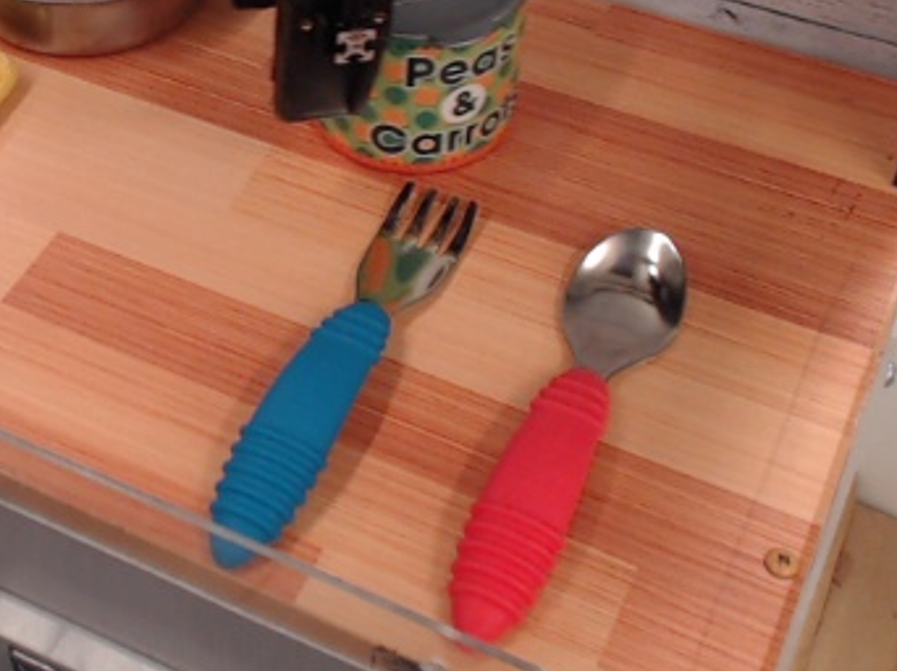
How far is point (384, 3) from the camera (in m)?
0.413
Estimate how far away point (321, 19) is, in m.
0.412
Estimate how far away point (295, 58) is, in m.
0.420
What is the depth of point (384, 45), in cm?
42.3
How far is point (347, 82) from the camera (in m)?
0.441
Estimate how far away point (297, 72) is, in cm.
42.3
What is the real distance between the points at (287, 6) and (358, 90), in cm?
4.0
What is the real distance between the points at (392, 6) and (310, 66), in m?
0.031
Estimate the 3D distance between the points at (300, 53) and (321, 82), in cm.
2.2
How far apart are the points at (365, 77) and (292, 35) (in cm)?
3.3
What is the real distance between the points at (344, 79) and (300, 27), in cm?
3.3
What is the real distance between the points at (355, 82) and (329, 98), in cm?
0.9
